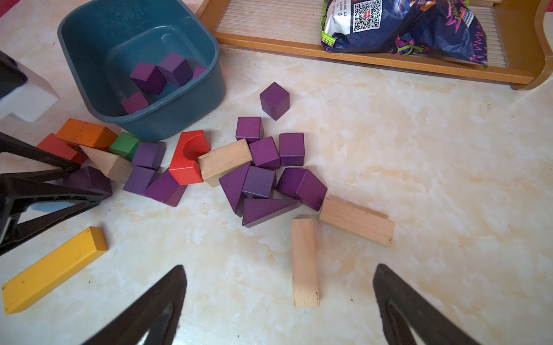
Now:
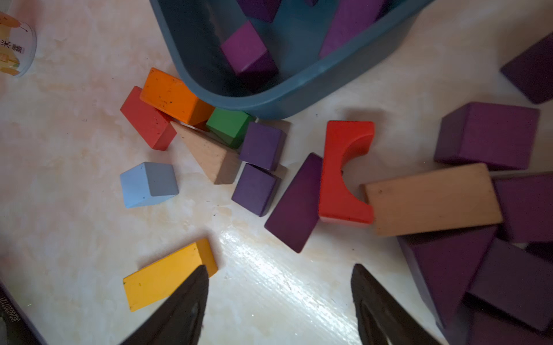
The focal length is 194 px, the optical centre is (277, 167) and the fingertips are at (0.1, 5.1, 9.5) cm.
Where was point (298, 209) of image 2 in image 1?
[166, 181]
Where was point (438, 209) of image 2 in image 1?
[228, 159]
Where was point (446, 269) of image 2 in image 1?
[232, 184]
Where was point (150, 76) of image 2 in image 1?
[66, 123]
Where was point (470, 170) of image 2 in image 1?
[239, 141]
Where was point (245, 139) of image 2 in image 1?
[135, 153]
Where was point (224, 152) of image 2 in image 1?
[116, 156]
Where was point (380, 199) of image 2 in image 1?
[204, 161]
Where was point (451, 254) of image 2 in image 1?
[234, 177]
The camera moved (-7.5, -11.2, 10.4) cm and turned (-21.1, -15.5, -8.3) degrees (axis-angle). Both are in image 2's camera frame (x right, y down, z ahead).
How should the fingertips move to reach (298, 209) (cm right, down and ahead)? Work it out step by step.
Same point in image 1: (166, 181)
Lens distortion: small
Without the rotation = (166, 181) rotated by (21.1, 15.5, 8.3) degrees = (228, 98)
Parallax in y = 98 - 209 = -111 px
Pixels from centre = 98 - 167 = -69 px
Depth = (focal length × move down - pixels from centre × move ahead) / parallax = (194 × (-11.2) - (-69) × 10.4) / (-111) = (-2172.8 - (-717.6)) / (-111) = -1455.2 / (-111) = 13.1 cm
Right of the camera ≈ 1.5 cm
Down from the camera ≈ 2.7 cm
Offset = (right, down, depth) - fingertips = (1.5, 2.7, 13.1) - (0.1, 5.1, 9.5) = (1.4, -2.4, 3.6) cm
Between the fingers? no
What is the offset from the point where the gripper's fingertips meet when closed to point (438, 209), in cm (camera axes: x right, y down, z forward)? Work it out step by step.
Same point in image 1: (228, 159)
Lens distortion: small
Without the rotation = (228, 159) rotated by (21.1, 15.5, 8.3) degrees = (287, 80)
Parallax in x = 287 - 438 = -151 px
Pixels from centre = 287 - 277 = 10 px
Depth = (focal length × move right - pixels from centre × move ahead) / parallax = (194 × (-7.5) - 10 × 10.4) / (-151) = (-1455 - 104) / (-151) = -1559 / (-151) = 10.3 cm
Right of the camera = (x - centre x) × depth / focal length = (438 - 277) × 10.3 / 194 = 8.5 cm
Down from the camera = (y - centre y) × depth / focal length = (209 - 167) × 10.3 / 194 = 2.2 cm
Offset = (right, down, depth) - fingertips = (8.5, 2.2, 10.3) - (0.1, 5.1, 9.5) = (8.4, -2.9, 0.8) cm
Between the fingers? no
